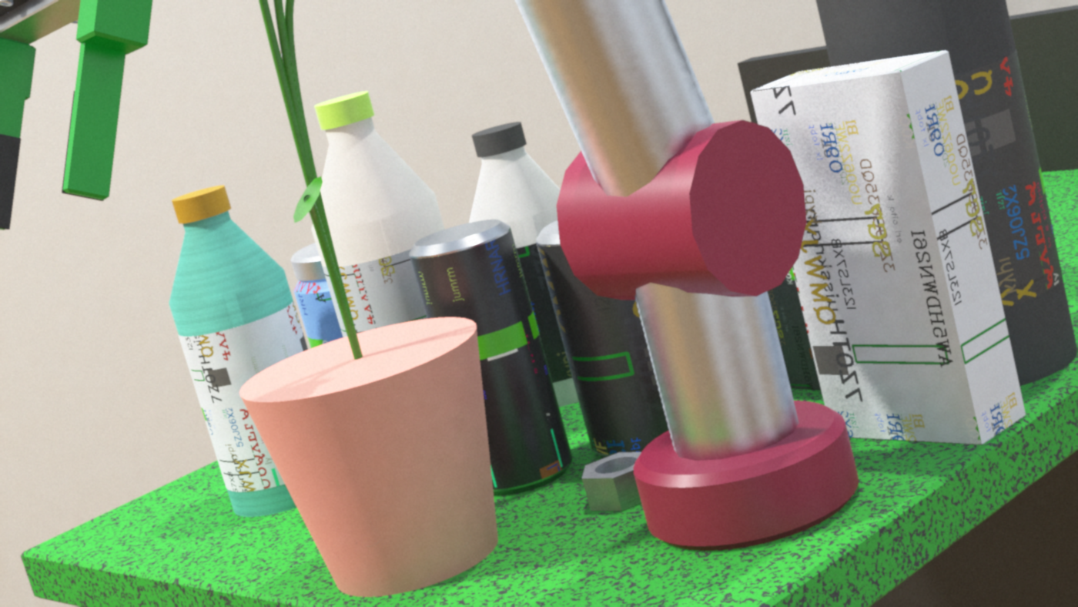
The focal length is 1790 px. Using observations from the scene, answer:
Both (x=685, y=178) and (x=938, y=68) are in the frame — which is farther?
(x=938, y=68)

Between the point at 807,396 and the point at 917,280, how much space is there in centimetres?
15.9

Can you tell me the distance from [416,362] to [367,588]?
110 mm

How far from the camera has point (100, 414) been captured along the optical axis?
366.4cm

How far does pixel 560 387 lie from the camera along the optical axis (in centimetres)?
104.2

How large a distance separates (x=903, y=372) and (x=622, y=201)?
0.554ft

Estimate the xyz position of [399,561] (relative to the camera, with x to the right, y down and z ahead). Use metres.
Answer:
(-0.063, 0.116, 0.804)

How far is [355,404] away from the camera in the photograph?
0.775 m

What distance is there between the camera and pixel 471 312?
88.3cm

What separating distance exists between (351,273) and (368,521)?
193 millimetres

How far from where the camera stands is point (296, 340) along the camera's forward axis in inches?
38.82

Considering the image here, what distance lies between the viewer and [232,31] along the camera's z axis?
12.380 ft

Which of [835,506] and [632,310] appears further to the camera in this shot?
[632,310]

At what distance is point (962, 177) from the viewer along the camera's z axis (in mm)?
792

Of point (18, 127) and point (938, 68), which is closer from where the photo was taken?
point (18, 127)

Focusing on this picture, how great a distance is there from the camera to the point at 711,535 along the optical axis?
754mm

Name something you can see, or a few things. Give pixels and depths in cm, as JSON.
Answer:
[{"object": "nut", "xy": [612, 483], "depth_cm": 83.7}, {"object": "box", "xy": [895, 252], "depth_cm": 79.8}]

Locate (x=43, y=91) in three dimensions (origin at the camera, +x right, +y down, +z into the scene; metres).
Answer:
(-0.992, -0.425, 3.573)
